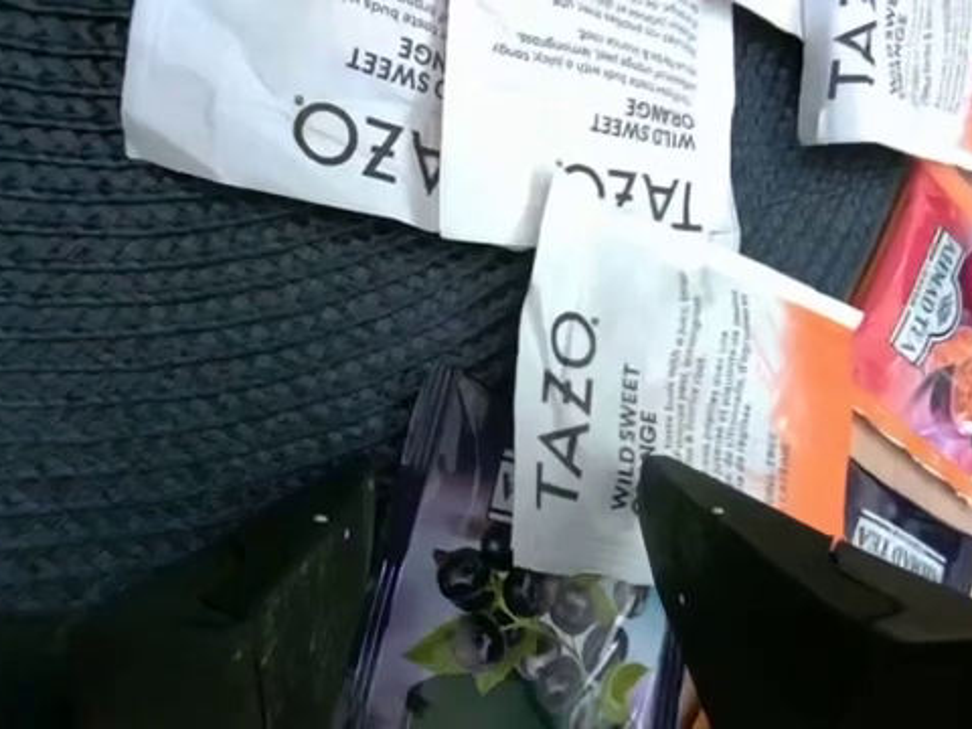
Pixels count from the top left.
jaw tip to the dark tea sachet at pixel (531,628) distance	1.0 inches
